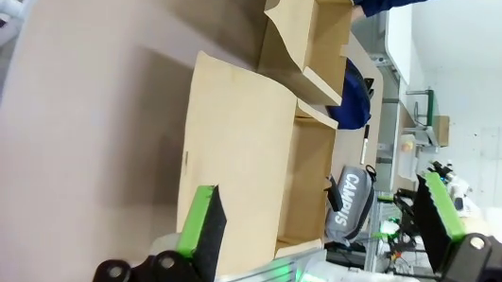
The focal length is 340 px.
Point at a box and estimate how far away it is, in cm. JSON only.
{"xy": [261, 145], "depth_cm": 42.8}
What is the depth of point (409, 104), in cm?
237.5
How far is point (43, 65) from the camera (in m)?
0.253
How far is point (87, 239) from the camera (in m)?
0.289
